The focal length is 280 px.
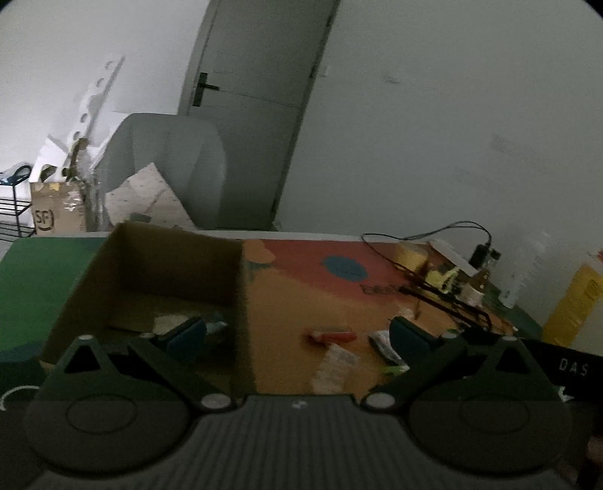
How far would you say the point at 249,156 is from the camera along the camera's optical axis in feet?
6.274

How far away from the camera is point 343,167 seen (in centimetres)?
150.0

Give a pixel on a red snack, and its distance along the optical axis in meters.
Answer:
[332,336], 0.344 meters

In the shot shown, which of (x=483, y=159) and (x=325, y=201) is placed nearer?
(x=483, y=159)

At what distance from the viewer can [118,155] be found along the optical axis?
2.587 feet

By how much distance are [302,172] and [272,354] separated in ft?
5.644

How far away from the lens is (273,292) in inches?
16.65

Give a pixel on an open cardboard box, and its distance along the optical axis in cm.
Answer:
(158, 279), 31.4 cm

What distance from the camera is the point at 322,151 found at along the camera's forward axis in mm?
1681

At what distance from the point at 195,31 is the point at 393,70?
122.0 centimetres

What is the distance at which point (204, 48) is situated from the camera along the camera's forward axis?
1350 millimetres

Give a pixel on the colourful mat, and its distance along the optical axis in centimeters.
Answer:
(294, 302), 41.7 centimeters

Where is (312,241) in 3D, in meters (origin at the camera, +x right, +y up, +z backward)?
(0.030, 0.025, -0.622)

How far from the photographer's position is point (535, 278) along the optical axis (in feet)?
2.036

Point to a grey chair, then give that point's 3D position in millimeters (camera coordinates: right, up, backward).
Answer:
[166,166], at (-493, 320, -930)

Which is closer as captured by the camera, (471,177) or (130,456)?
(130,456)

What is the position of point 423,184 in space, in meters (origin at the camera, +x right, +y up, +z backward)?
(0.504, 0.275, -1.033)

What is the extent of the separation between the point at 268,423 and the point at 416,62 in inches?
55.55

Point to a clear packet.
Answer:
[335,366]

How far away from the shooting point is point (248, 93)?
1.651m

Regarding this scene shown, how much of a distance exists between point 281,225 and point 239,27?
4.902ft
